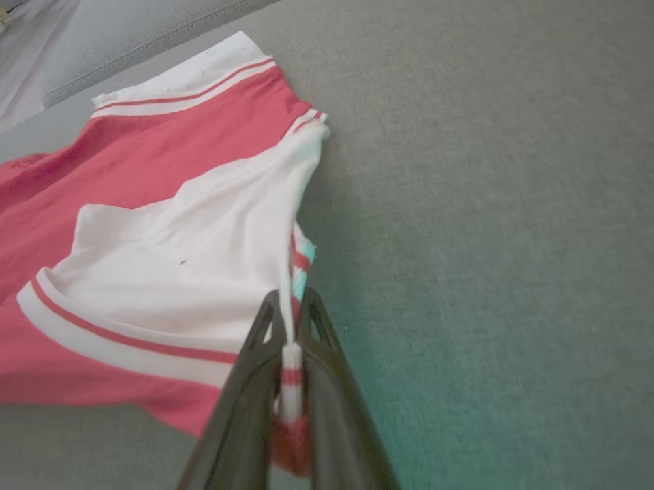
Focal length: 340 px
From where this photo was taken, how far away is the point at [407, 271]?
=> ~0.162 m
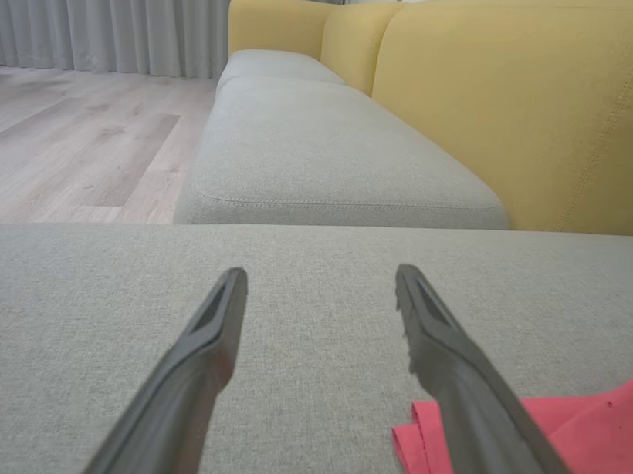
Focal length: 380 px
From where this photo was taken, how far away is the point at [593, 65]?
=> ~0.555 m
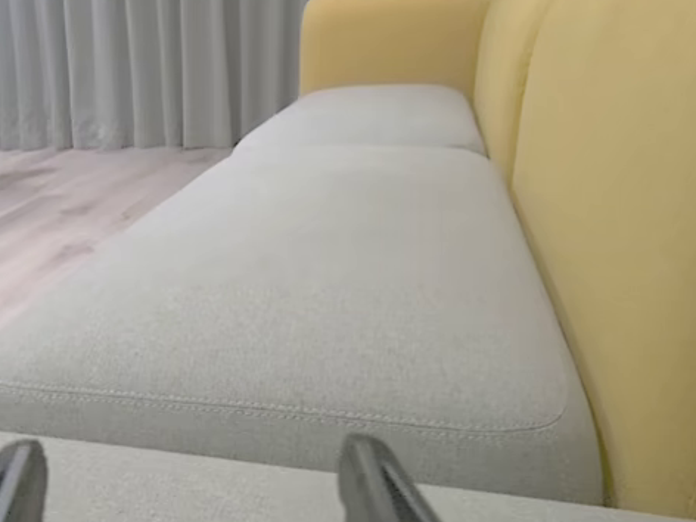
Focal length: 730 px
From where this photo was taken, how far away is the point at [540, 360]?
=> ~0.651 m
